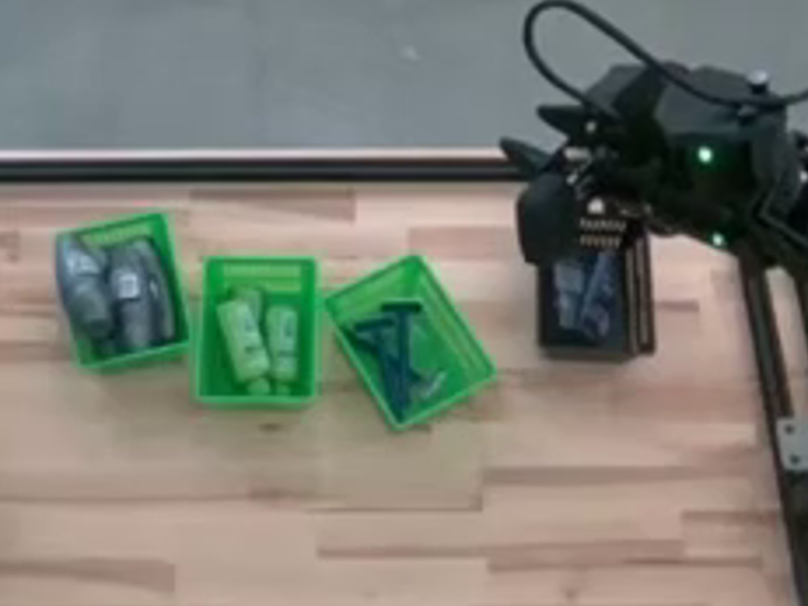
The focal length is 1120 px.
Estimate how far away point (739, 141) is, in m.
0.675
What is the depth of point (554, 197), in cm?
77.5
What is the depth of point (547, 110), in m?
0.874
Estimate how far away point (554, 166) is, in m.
0.807
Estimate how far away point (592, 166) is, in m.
0.807
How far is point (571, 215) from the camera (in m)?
0.791
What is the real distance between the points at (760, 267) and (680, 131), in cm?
13.5
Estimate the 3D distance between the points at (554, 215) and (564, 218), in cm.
1.5
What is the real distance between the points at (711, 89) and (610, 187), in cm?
11.8
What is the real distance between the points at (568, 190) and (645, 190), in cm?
5.3
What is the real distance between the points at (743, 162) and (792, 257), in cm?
6.9
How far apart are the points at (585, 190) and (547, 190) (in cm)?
4.4
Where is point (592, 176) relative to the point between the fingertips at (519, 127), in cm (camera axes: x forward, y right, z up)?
-6.7, 4.0, -4.7
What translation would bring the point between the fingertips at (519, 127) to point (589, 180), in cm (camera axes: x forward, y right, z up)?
-6.9, 3.7, -5.0
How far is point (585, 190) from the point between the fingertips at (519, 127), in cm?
10.1
